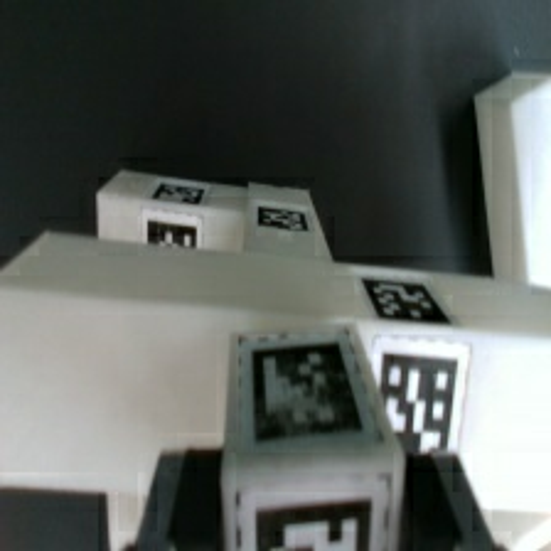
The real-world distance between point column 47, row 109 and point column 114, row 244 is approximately 4 in.
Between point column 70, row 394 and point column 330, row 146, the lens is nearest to point column 70, row 394.
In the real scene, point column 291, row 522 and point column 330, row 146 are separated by 6 in, point to point.
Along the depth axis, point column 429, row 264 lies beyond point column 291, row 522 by 5 in.
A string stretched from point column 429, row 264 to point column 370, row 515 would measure 6 in.
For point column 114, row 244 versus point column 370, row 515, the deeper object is point column 114, row 244.
